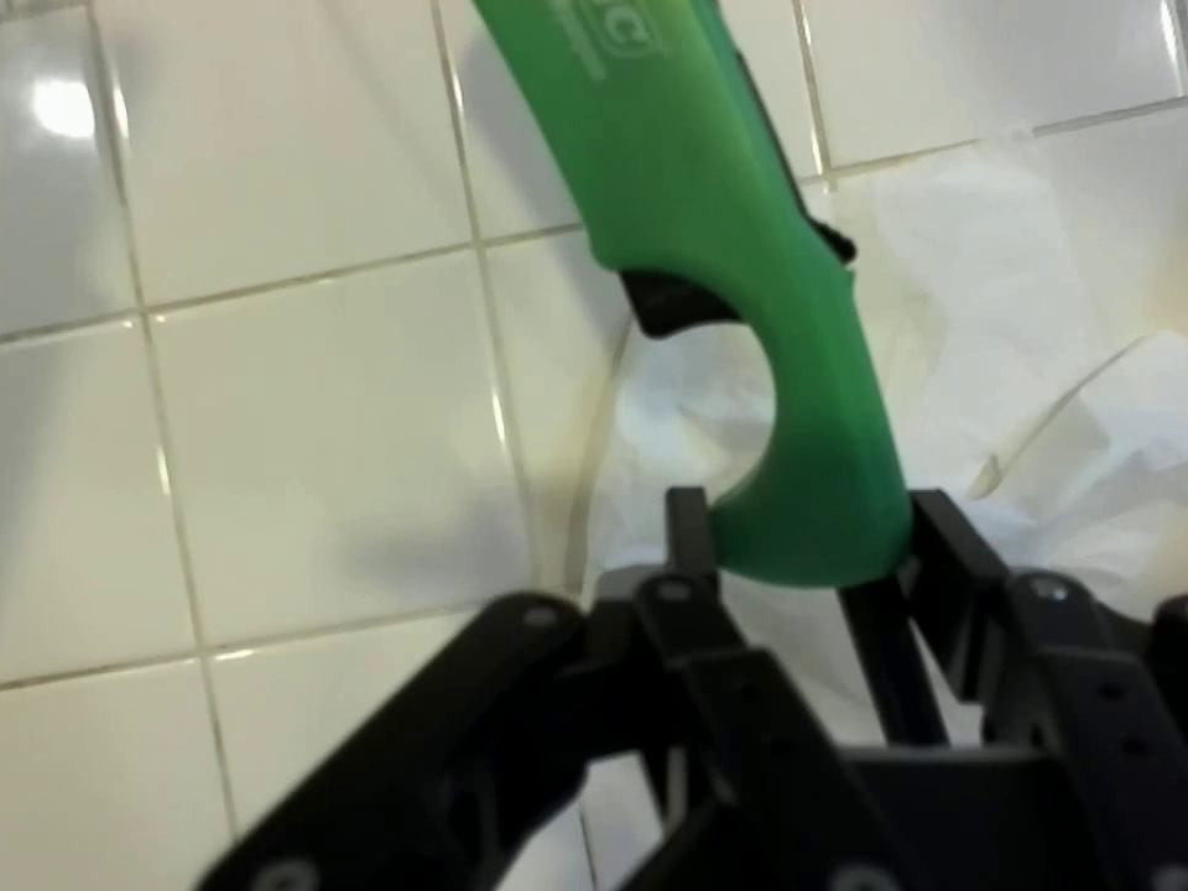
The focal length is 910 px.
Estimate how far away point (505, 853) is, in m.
0.105
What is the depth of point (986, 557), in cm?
13.9
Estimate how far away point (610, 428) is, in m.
0.279
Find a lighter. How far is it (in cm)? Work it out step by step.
Location: (705, 172)
Opposite edges: (632, 308), (824, 224)
Apparent size = √((824 − 632)² + (308 − 224)²) = 210 px
Actual size ≈ 3.4 cm
Depth = focal length × actual size ÷ apparent size = 910 × 3.4 ÷ 210 = 14.7 cm
